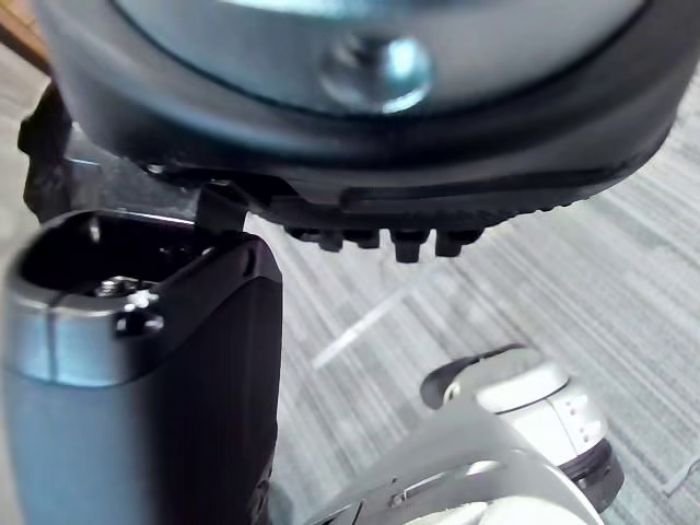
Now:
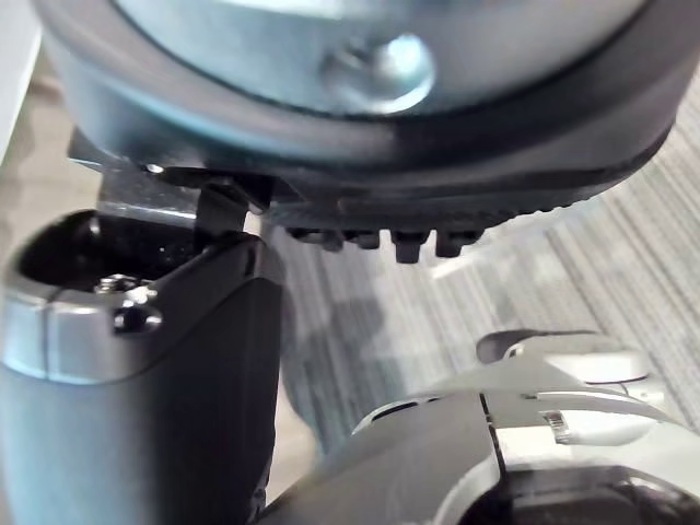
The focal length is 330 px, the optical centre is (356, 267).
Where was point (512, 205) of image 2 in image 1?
on the gripper
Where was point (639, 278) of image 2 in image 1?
[481, 305]
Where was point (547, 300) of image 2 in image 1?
[419, 345]
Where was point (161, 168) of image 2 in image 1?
moved
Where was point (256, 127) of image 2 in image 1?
moved
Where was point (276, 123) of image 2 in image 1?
moved
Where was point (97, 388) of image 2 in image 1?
moved
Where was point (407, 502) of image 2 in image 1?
out of view
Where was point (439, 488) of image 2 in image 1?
out of view
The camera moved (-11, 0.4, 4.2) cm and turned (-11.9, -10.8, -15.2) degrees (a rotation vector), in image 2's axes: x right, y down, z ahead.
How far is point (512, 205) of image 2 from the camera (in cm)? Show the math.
Match in image 1: it moves with the camera, so can't triangulate
Depth ≈ 7.1 cm
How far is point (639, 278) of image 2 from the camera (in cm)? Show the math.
Match in image 1: (481, 305)
Lens distortion: small
Corrected for the turn = (481, 305) rotated by (11.9, 10.8, 15.2) degrees = (549, 280)
Parallax in x = 549 − 639 = -90 px
Pixels from centre = 549 − 356 = 193 px
Depth = (focal length × move right − pixels from centre × move ahead) / parallax = (330 × (-11) − 193 × 4.2) / (-90) = (-3630 − 810.6) / (-90) = -4440.6 / (-90) = 49.3 cm
